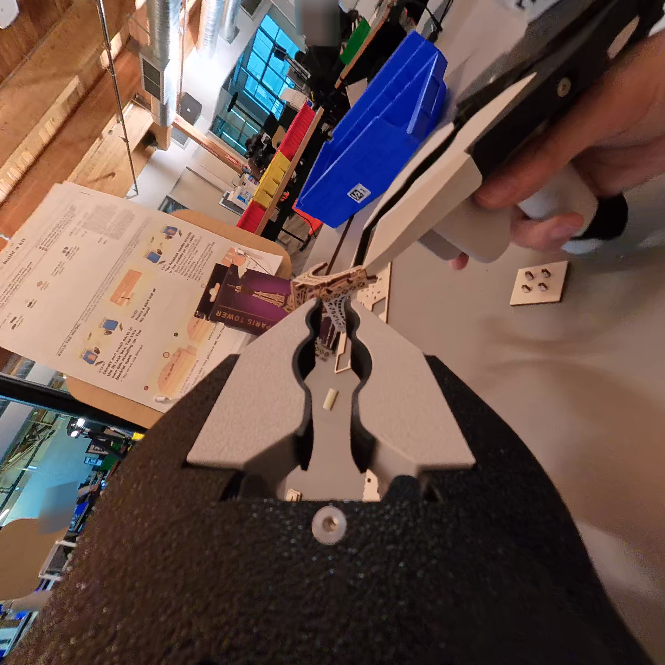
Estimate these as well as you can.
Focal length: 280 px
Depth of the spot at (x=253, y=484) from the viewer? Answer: 0.061 m from the camera.
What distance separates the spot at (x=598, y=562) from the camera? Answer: Roughly 0.130 m from the viewpoint.
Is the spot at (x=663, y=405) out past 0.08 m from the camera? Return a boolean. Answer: true
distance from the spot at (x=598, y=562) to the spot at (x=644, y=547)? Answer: roughly 0.020 m
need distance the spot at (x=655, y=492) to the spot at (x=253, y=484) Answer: ~0.176 m
